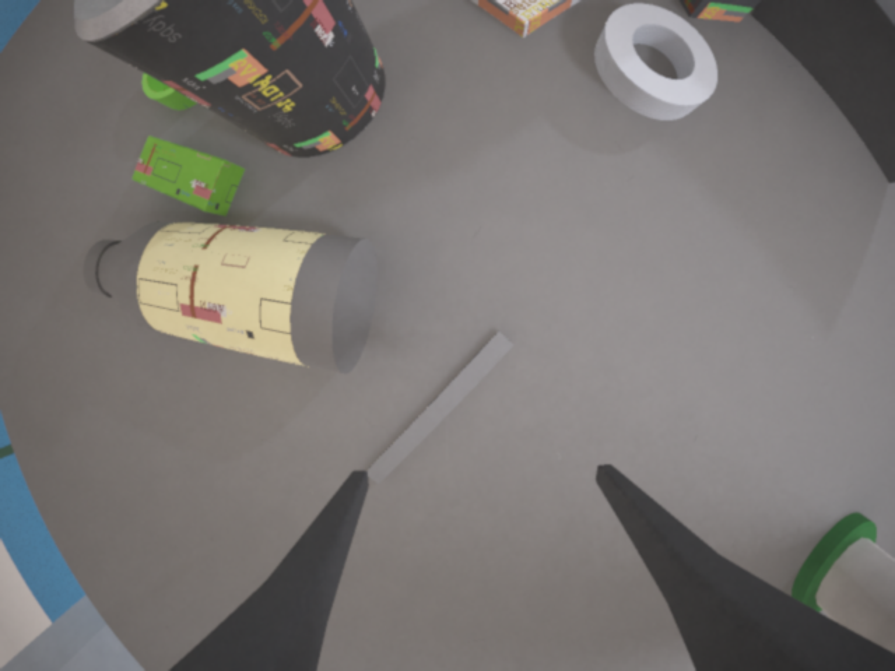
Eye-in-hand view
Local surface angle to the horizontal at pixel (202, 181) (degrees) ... 0
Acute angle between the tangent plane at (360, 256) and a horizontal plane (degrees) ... 90
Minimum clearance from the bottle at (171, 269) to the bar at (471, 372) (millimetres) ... 36
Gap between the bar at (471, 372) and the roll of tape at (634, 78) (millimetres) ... 122
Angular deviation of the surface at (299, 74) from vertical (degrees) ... 0
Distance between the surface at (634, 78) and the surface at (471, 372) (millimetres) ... 146
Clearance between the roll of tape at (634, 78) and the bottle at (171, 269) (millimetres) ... 128
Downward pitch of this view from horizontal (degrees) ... 81
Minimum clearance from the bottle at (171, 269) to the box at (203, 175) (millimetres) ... 7
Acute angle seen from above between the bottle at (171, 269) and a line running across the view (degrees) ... 9
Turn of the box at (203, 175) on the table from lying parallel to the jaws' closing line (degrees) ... 25
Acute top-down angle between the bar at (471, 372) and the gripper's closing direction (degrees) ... 48
